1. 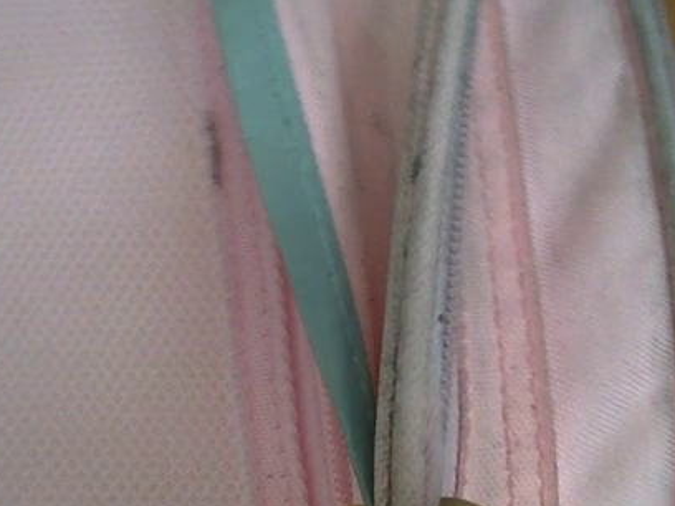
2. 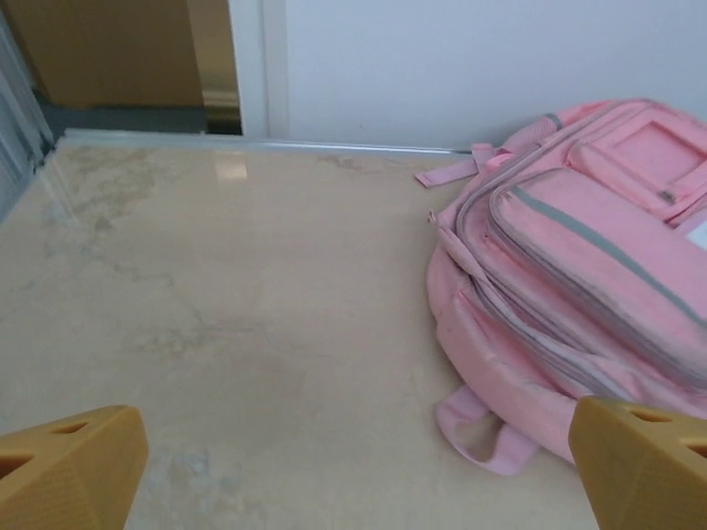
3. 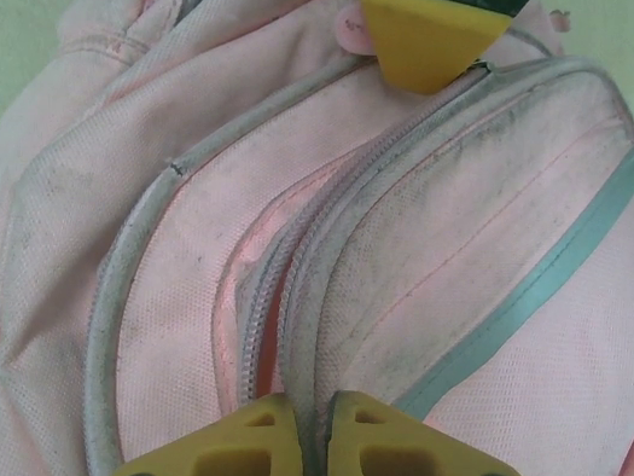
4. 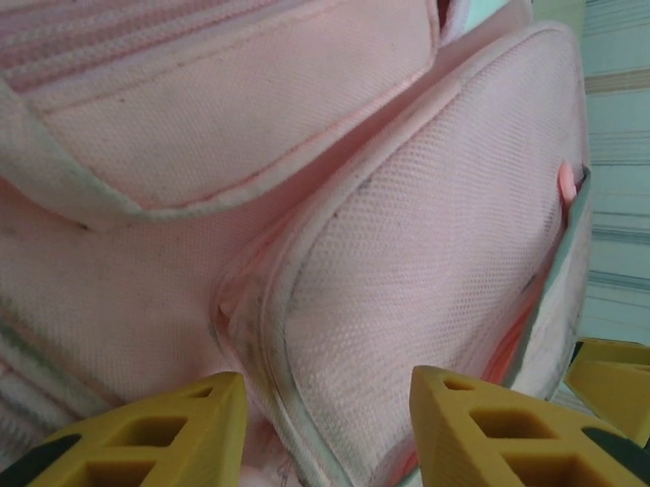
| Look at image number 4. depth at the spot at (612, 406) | 19.4 centimetres. |
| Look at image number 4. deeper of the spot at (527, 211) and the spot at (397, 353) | The spot at (527, 211). |
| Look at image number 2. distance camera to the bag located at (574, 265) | 32.2 centimetres. |
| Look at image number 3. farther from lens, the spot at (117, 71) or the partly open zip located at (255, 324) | The spot at (117, 71). |
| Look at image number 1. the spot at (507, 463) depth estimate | 10.2 centimetres. |
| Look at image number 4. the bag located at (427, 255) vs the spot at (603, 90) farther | The spot at (603, 90). |
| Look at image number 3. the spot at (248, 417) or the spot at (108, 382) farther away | The spot at (108, 382). |
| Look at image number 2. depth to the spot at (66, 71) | 185.3 centimetres. |
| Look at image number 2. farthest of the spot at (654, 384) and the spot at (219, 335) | The spot at (219, 335). |
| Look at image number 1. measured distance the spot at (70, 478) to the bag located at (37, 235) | 3.9 centimetres. |
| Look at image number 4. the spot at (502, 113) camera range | 14.1 centimetres. |
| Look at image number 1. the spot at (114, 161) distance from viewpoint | 11.0 centimetres. |
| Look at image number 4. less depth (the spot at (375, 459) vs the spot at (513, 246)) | The spot at (375, 459). |
